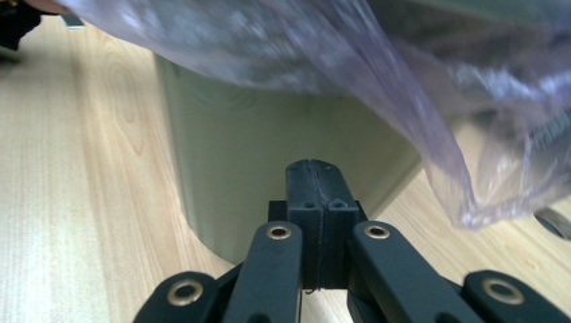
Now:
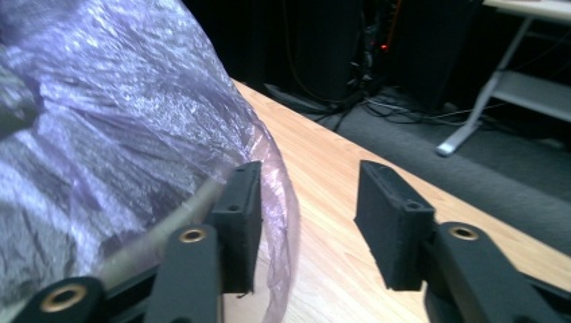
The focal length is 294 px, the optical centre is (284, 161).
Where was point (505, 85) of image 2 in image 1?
out of view
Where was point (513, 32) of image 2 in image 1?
out of view
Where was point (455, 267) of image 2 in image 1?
on the gripper
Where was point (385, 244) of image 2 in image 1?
on the gripper
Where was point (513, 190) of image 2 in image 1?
out of view
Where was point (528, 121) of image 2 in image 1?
out of view
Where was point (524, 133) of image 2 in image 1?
out of view
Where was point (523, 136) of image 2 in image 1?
out of view
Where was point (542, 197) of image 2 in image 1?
out of view
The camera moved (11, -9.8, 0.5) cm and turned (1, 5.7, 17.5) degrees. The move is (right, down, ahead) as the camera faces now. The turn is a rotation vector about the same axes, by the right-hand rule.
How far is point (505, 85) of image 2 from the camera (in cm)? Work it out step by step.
Match in image 1: out of view, so can't triangulate
Depth ≈ 152.8 cm
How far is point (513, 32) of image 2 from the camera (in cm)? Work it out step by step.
Match in image 1: out of view, so can't triangulate
Depth ≈ 142.0 cm
